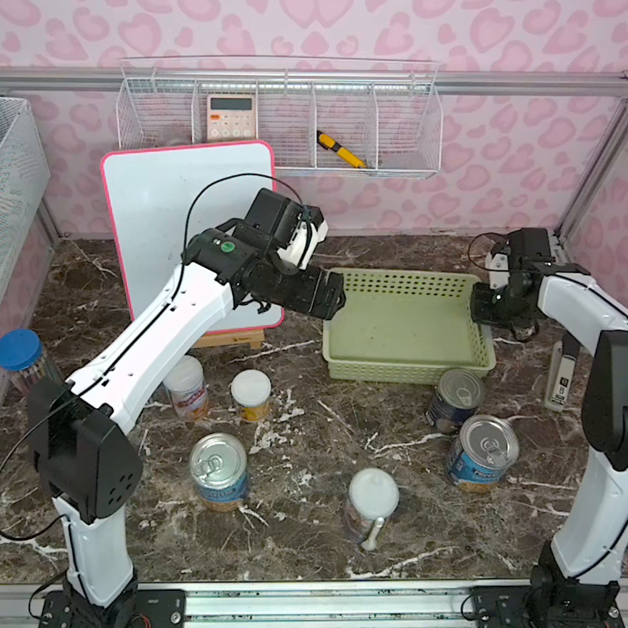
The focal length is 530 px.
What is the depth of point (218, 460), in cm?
79.0
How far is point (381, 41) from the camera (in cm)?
94.2
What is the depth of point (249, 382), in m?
0.91
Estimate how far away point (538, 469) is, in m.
0.88
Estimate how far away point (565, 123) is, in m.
1.06
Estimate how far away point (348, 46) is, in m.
0.95
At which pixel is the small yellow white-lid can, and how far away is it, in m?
(251, 389), 0.907 m
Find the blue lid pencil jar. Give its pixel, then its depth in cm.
(19, 352), 80.1 cm
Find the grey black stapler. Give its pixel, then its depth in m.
(560, 379), 0.947 m
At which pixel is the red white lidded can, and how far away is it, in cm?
(186, 386), 86.3 cm
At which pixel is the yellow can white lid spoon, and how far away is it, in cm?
(372, 492), 73.3 cm
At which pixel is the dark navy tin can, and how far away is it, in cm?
(458, 392), 86.2 cm
